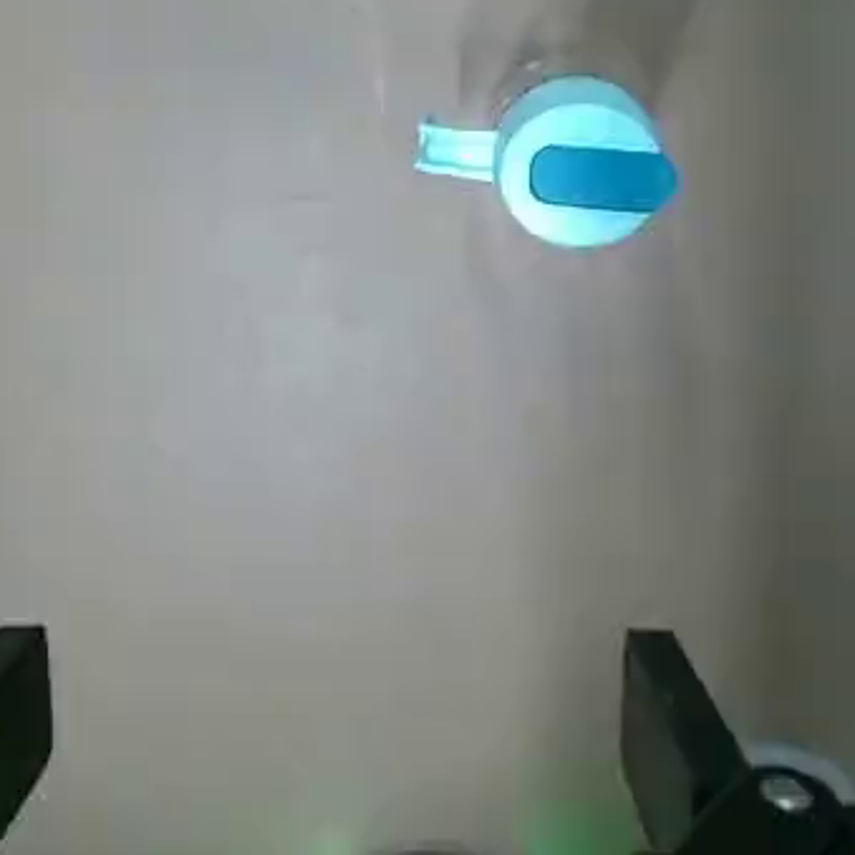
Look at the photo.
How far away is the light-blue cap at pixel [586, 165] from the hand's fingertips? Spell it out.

Twenty-four centimetres.

